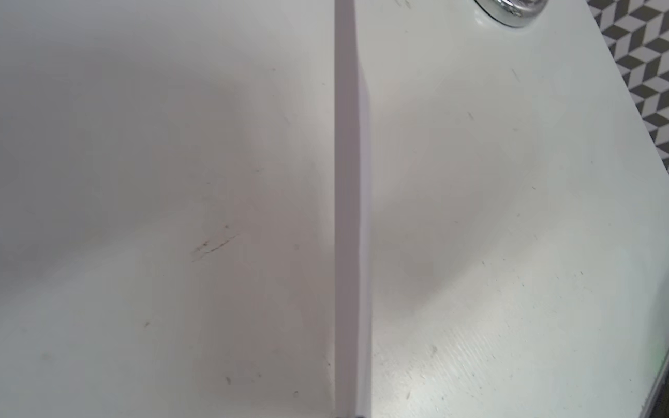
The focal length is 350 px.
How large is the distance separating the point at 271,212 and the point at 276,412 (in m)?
0.121

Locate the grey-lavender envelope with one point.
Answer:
[351, 218]

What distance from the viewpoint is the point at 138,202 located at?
0.202 metres

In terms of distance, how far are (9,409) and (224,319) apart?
11.1 centimetres

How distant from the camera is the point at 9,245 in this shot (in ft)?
0.561

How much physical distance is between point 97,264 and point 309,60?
200mm

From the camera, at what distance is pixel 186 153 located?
0.220 meters

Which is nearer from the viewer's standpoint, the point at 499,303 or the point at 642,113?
the point at 499,303

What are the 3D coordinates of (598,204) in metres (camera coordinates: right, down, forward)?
(0.310, -0.005, 0.433)

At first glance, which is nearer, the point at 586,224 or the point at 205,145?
the point at 205,145

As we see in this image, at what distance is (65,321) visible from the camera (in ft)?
0.581

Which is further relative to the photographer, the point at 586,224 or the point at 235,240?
the point at 586,224

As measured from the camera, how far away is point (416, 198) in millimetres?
302

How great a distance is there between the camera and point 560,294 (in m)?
0.371

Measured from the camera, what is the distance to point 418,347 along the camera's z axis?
0.907 feet

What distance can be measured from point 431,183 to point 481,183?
0.063 metres

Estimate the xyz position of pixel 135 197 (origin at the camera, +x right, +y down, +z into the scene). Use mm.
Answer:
(-120, -6, 201)

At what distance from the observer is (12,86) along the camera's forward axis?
180 millimetres
